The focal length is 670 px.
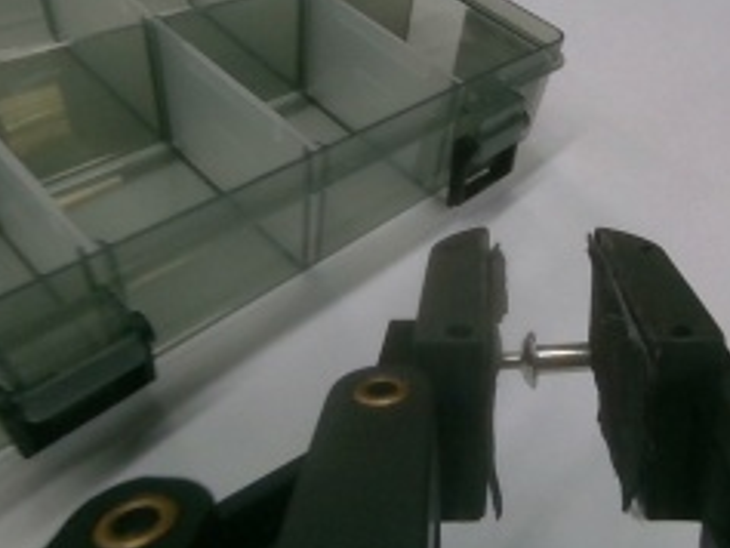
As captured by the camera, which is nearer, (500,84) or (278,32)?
(500,84)

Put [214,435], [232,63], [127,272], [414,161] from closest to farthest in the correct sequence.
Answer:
[127,272], [214,435], [414,161], [232,63]

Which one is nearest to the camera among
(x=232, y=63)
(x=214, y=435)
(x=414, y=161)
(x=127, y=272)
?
(x=127, y=272)

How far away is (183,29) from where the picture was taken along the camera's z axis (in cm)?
17.8

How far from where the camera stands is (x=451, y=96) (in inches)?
6.53

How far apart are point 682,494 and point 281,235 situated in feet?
0.357

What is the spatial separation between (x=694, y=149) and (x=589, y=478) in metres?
0.147

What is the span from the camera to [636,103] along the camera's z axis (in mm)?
249

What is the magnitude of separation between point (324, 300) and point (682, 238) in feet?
0.379

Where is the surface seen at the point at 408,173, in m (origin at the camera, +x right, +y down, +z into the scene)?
(0.012, -0.026, 0.173)

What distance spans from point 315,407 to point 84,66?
9.8cm

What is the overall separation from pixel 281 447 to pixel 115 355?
0.039 m

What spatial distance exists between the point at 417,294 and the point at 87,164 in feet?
0.305

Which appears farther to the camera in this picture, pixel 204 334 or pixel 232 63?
pixel 232 63

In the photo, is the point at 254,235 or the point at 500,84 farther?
the point at 500,84

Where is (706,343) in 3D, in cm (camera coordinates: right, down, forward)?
(3.1, 0.6, 5.8)

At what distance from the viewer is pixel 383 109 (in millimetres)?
195

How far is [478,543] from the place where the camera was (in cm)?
13.5

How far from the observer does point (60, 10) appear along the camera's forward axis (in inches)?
8.35

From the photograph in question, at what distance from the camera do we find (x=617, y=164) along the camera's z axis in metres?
0.221

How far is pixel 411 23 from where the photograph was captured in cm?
23.5

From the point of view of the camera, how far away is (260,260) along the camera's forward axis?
15.4cm

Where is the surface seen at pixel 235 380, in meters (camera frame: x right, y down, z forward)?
(-0.028, 0.023, 0.155)
